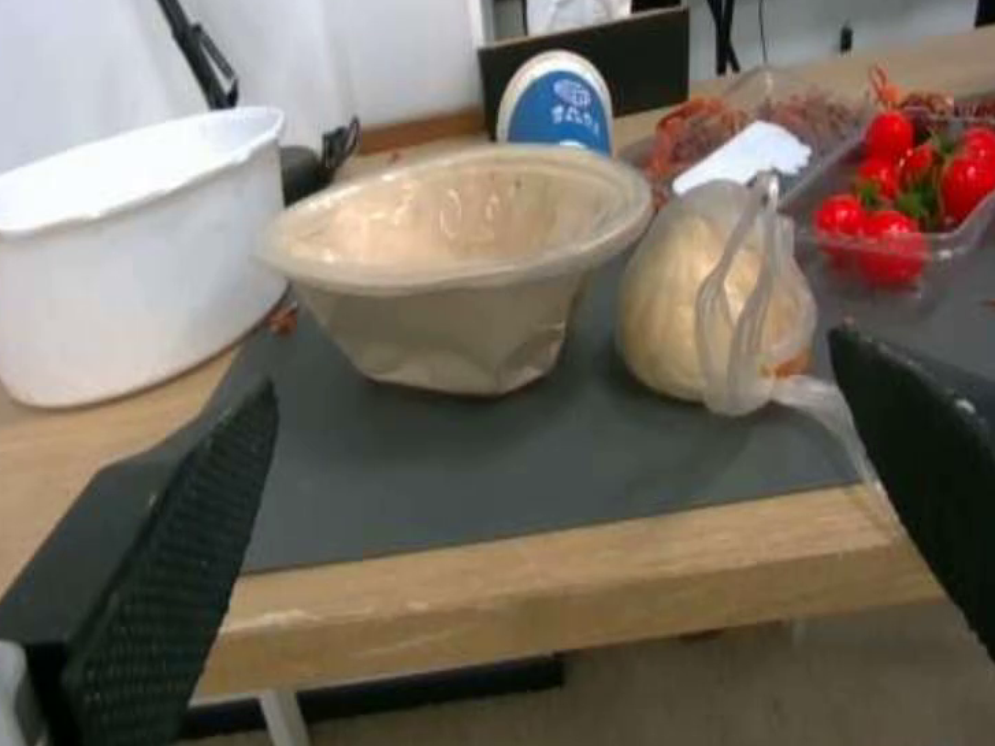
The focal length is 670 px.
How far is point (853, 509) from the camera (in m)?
0.221
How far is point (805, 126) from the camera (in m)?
0.482
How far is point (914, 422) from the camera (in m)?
0.093
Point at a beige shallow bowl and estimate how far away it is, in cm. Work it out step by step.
Position in the image: (437, 300)
Edges: (315, 316), (643, 227)
Apparent size = √((643 - 315)² + (316 - 227)²) = 340 px
Actual size ≈ 14.7 cm
Depth = focal length · actual size / apparent size = 670 · 14.7 / 340 = 29.0 cm
